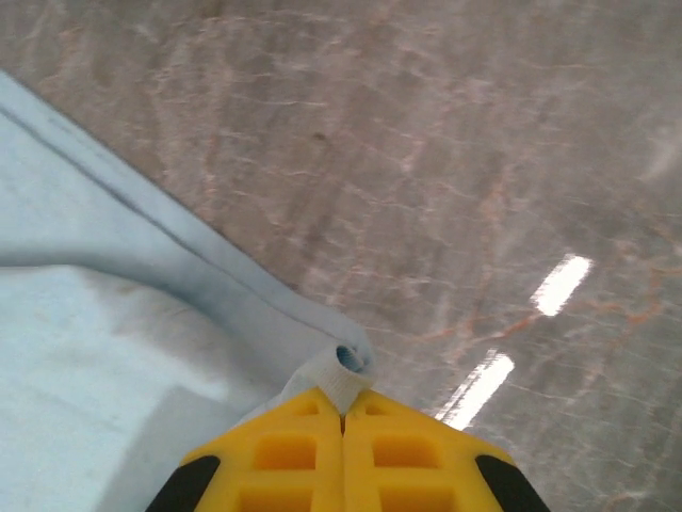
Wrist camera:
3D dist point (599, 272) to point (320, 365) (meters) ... 0.146
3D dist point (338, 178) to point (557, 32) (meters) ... 0.106
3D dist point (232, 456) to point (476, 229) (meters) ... 0.144
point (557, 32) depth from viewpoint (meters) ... 0.166
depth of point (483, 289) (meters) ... 0.184
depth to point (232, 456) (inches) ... 2.5
